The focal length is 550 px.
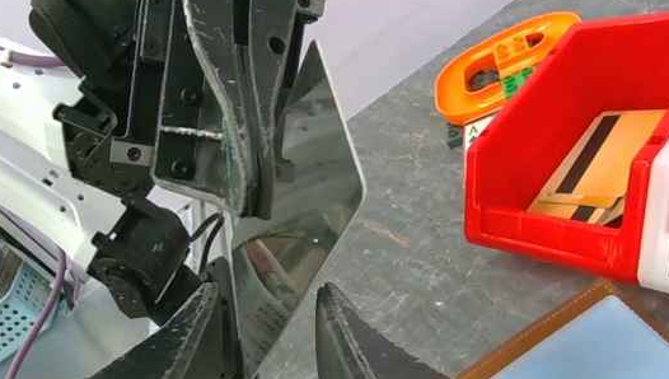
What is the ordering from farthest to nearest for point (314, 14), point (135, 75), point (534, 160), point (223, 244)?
point (223, 244) → point (534, 160) → point (314, 14) → point (135, 75)

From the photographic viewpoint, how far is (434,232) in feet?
1.558

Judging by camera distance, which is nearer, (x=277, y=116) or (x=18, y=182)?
(x=277, y=116)

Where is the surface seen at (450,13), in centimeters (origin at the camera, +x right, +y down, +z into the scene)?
(15.4, -23.7, 78.4)

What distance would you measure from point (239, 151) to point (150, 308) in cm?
34.9

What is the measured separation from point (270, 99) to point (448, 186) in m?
0.338

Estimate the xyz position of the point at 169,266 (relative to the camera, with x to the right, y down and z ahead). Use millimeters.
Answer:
(-149, 69, 479)

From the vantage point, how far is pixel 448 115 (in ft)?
1.809

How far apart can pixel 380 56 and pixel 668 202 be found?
53.3 centimetres

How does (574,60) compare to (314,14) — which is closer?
(314,14)

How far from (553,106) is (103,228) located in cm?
37.2

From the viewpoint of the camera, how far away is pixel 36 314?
750mm

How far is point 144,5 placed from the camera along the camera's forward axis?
23.0cm

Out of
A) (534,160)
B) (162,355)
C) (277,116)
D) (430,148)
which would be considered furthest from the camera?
(430,148)

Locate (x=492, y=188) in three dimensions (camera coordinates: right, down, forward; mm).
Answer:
(110, 0, 403)

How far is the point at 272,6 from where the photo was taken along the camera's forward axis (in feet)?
0.737

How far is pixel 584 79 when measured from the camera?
444 millimetres

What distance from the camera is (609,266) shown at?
1.057 feet

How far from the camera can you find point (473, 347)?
0.367 meters

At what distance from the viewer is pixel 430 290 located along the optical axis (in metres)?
0.427

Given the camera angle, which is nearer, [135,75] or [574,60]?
[135,75]

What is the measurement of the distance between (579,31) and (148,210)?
373 mm

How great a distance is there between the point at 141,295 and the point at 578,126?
0.381 m
